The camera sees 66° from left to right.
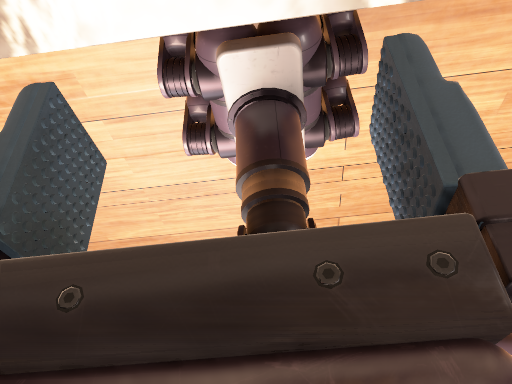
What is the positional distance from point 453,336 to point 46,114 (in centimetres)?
11.1

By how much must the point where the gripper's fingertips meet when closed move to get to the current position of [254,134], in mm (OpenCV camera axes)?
(7, -98, 734)

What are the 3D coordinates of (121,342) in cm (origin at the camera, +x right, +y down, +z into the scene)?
(-2.1, 2.3, 6.1)

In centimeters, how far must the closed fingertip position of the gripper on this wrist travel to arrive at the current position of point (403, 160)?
5.8

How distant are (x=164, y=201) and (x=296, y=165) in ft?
5.272

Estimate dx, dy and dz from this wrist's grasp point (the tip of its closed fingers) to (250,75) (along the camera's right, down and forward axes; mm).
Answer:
(-2, -232, 755)

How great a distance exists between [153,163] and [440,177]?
202.5cm

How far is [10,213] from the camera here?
0.303 feet

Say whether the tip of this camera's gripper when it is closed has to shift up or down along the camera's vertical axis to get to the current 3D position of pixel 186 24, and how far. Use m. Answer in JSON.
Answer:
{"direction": "up", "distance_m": 0.120}

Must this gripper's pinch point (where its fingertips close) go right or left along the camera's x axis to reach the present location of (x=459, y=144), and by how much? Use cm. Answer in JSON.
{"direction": "right", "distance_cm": 5.2}

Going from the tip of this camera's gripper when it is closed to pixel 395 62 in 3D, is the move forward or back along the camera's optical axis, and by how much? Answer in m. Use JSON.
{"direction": "back", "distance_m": 0.026}

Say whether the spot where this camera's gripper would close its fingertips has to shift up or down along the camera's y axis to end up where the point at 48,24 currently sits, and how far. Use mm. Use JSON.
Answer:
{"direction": "up", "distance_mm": 117}

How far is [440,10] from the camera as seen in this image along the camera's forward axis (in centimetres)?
141.8

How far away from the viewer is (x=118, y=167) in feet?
6.676

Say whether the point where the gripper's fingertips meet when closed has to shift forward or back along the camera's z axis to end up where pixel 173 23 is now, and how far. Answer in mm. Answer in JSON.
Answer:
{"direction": "forward", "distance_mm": 219}

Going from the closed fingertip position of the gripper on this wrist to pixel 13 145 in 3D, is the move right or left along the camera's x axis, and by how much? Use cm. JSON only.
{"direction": "left", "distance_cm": 5.2}

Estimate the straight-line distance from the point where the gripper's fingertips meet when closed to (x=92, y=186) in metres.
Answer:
0.051

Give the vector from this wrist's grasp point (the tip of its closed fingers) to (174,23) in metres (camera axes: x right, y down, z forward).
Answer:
(-0.061, -0.120, 0.219)

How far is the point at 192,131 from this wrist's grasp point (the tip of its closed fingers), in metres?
1.032

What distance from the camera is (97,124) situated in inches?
70.38
